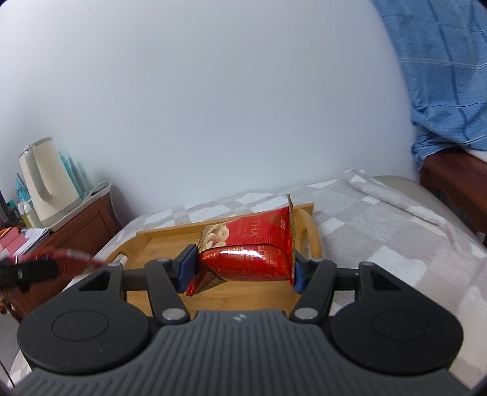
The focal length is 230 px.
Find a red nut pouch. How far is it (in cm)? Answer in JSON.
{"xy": [254, 246], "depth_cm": 11.9}
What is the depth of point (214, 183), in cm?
65.3
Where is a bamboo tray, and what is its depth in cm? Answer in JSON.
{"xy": [146, 246], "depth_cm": 43.6}
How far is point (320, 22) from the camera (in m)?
0.409
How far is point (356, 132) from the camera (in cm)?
51.3
